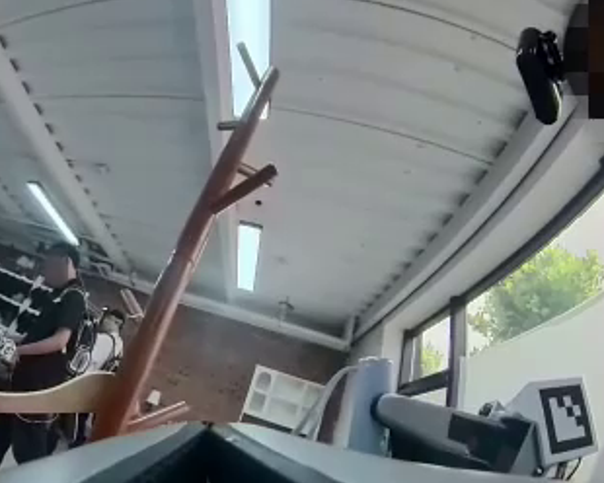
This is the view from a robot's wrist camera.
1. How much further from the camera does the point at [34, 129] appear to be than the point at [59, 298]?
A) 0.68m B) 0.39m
A)
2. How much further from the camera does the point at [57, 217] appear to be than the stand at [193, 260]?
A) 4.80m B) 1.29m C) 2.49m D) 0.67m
C)
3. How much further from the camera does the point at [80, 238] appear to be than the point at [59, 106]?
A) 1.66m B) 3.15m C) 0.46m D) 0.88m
A)
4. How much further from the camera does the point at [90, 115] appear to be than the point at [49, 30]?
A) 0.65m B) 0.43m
A)
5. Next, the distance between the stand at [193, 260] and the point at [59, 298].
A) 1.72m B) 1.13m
A)
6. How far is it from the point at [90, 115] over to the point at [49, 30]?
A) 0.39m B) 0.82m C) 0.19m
B)
